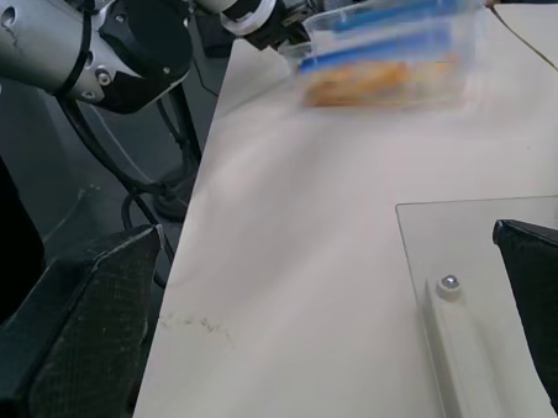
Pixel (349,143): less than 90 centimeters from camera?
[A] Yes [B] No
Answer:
A
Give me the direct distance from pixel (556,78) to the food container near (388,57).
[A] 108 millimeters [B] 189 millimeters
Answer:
B
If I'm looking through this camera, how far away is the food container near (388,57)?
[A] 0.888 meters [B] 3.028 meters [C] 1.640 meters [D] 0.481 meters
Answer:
D
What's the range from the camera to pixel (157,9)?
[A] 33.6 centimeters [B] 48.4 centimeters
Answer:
A
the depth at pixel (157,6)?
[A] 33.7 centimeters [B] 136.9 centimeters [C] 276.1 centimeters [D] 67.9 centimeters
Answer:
A
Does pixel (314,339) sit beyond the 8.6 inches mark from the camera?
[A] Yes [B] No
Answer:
A
